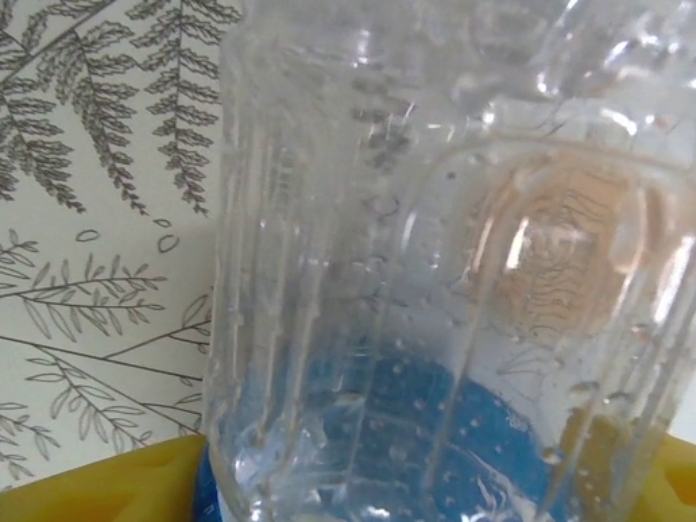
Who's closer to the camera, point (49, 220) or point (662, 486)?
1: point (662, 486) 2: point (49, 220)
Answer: 1
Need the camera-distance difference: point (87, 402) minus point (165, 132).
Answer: 20 millimeters
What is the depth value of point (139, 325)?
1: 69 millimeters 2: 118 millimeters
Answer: 2
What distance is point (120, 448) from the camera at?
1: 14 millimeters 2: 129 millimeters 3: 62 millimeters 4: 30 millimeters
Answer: 2
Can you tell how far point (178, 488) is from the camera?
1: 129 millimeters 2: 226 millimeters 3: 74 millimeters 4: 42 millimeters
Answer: 3
